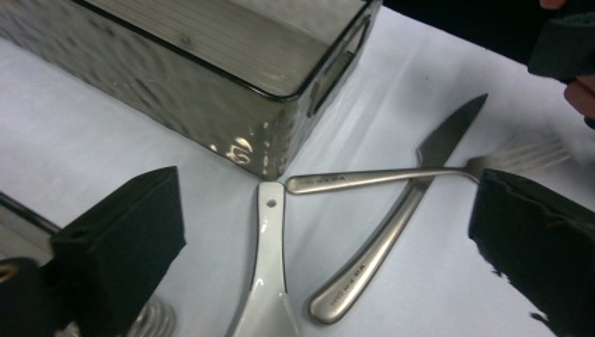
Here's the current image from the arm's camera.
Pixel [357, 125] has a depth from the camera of 23.2 cm.
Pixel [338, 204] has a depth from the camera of 19.7 cm.
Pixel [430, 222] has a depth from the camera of 19.9 cm.
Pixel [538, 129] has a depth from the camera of 25.7 cm.
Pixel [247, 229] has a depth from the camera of 18.0 cm.
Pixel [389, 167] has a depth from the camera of 21.7 cm.
